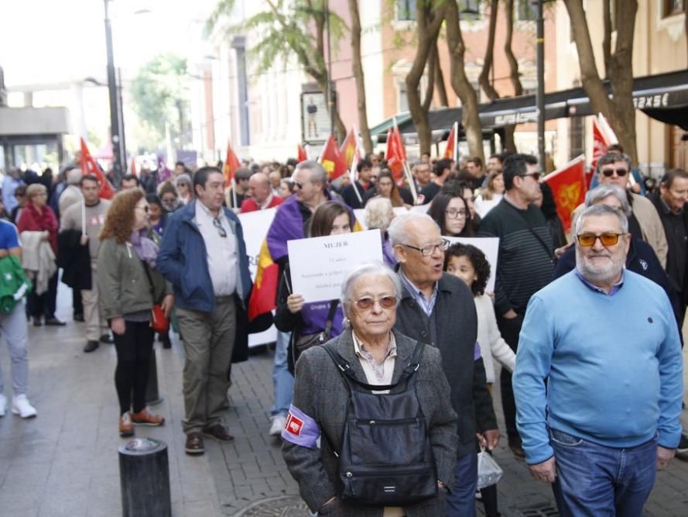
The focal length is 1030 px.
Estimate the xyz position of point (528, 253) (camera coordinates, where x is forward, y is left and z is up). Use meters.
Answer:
(6.79, -1.22, 0.04)

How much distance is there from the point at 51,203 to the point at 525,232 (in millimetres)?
11976

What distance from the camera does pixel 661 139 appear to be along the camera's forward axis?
80.4 feet

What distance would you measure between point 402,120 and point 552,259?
81.2 ft

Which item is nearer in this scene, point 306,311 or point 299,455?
point 299,455

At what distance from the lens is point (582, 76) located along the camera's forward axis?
15475mm

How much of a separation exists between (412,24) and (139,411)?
34021 millimetres

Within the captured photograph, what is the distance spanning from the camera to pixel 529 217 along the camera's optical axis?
6.94 meters

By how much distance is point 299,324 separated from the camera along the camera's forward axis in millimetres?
6512

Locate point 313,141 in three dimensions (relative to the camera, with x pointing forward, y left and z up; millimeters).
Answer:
(24041, 723, 2729)

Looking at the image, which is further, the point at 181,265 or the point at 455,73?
the point at 455,73

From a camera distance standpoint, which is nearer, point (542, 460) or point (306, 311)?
point (542, 460)

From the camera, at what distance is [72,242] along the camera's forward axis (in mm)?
12187

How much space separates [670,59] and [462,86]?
5.68 meters

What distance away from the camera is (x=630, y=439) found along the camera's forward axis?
4124mm

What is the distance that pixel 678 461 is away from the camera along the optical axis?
6.95m

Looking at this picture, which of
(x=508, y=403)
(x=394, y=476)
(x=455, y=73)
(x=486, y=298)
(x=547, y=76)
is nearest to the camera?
(x=394, y=476)

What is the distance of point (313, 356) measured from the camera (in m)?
3.79

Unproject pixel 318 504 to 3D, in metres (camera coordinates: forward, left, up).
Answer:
(3.69, 0.09, -0.88)

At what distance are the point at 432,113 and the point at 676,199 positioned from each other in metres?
22.4

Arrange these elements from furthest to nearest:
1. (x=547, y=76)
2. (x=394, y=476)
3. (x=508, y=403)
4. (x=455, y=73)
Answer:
(x=547, y=76) → (x=455, y=73) → (x=508, y=403) → (x=394, y=476)

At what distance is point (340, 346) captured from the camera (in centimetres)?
381

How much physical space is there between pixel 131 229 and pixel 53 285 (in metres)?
6.29
